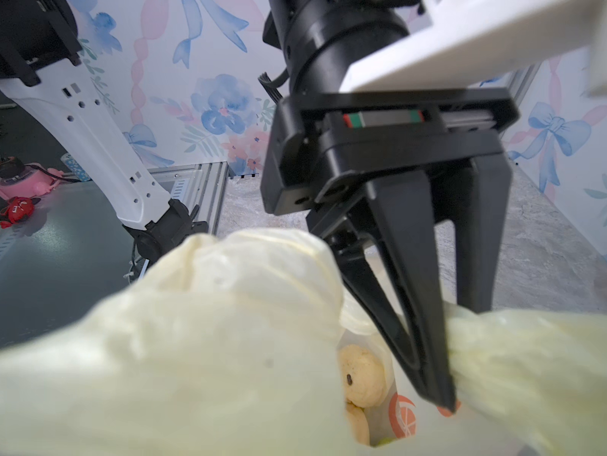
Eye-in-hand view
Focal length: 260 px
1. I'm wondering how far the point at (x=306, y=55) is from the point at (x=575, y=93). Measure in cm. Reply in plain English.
About 67.2 cm, straight-line.
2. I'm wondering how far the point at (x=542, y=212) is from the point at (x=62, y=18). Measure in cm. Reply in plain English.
About 78.1 cm, straight-line.
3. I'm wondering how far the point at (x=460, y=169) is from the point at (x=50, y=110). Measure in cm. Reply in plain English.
About 36.7 cm, straight-line.
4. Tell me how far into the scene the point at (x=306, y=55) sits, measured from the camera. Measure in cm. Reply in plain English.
It's 10.3 cm away.
